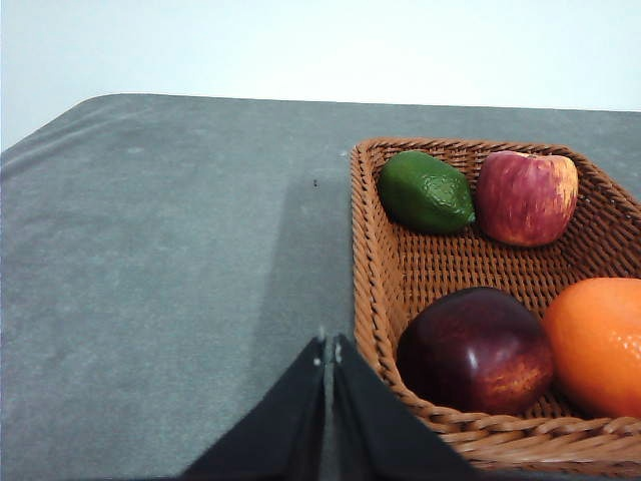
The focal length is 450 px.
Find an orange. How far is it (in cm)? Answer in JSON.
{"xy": [599, 346], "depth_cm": 20.4}
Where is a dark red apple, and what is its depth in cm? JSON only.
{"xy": [476, 351], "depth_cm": 19.4}
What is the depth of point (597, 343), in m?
0.205
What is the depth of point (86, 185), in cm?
45.1
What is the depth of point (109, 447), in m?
0.221
